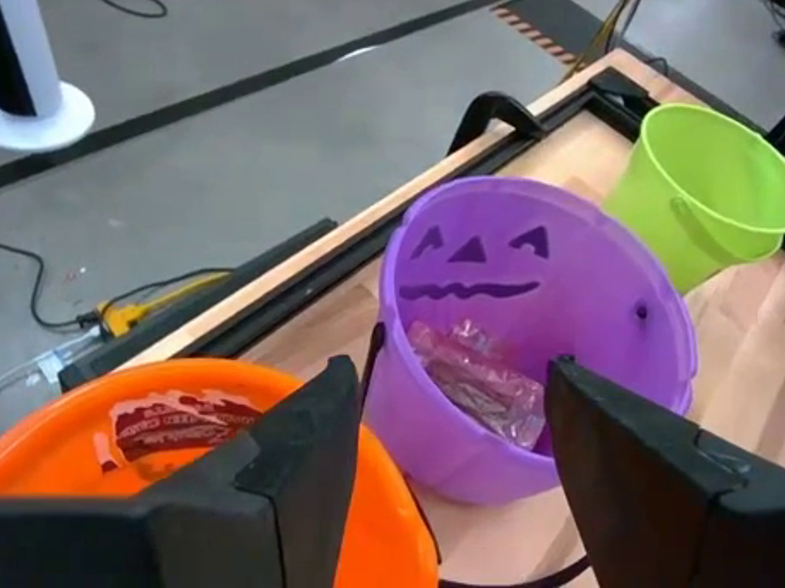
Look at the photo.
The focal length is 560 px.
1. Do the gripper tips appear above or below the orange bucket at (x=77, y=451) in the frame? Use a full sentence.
The gripper tips appear above the orange bucket at (x=77, y=451) in the frame.
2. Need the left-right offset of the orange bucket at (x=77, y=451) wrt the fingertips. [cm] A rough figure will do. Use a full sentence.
Seen from the wrist camera, the orange bucket is offset from the fingertips by 14 cm left.
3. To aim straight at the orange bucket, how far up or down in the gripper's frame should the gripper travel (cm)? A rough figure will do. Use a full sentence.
For the arm to point straight at the orange bucket, its up/down shift in the gripper's own frame is 8 cm down.
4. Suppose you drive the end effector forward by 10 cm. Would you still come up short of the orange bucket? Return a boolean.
False
